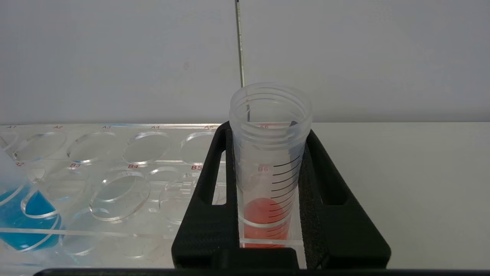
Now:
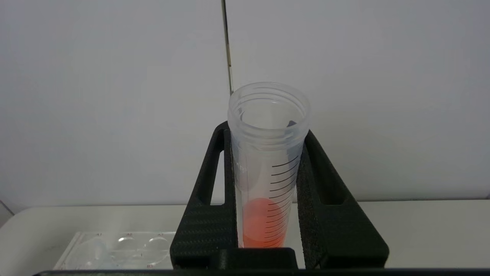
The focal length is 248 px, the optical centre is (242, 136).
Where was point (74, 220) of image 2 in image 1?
[14, 142]
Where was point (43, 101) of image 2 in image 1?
out of view
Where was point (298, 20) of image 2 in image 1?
out of view
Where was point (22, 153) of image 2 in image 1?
out of view
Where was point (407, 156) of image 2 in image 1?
out of view
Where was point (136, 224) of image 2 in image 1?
[94, 144]
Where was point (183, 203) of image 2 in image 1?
[161, 122]
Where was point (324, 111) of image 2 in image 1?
out of view
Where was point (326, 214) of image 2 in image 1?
on the gripper
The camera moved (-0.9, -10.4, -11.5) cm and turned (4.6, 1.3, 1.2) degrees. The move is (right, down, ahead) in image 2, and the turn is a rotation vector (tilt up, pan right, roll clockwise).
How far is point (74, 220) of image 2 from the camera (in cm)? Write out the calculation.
In image 1: (14, 142)
Lens distortion: small
Corrected for the turn = (14, 142) rotated by (-4.6, -1.3, -1.2) degrees = (2, 167)
Parallax in x = 2 - 74 = -72 px
Pixels from centre = 2 - 242 = -240 px
Depth = (focal length · move right - pixels from centre · move ahead) / parallax = (248 · (-0.9) - (-240) · (-11.5)) / (-72) = (-223.2 - 2760) / (-72) = -2983.2 / (-72) = 41.4 cm
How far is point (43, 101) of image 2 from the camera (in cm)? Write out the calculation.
In image 1: out of view, so can't triangulate
Estimated depth ≈ 31.0 cm
